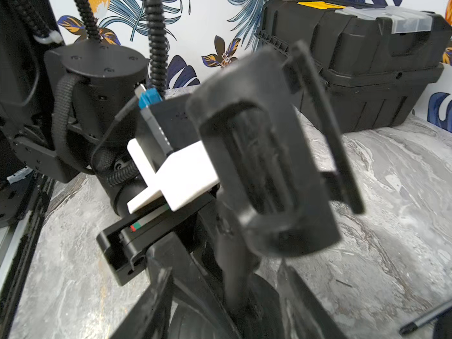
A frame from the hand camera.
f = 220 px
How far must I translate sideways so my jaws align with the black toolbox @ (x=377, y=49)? 225 millimetres to the right
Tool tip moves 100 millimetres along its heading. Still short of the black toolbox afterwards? yes
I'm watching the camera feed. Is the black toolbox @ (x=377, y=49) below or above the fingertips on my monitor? above
